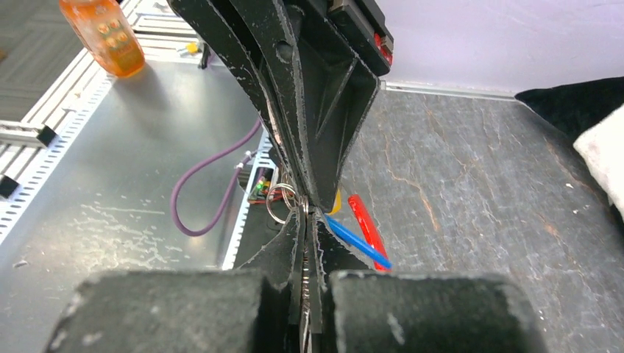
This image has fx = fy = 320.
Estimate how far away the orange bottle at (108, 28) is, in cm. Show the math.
Actual span ~ 9.0 cm
Edge pixels: (84, 45), (125, 18)
Span in the image = sqrt((125 - 84)**2 + (45 - 18)**2) = 49 px
Depth = focal length * actual span / span in the image = 320 * 9.0 / 49 = 58.8 cm
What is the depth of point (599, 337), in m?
0.388
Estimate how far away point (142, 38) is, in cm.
72.6
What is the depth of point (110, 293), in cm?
3.2
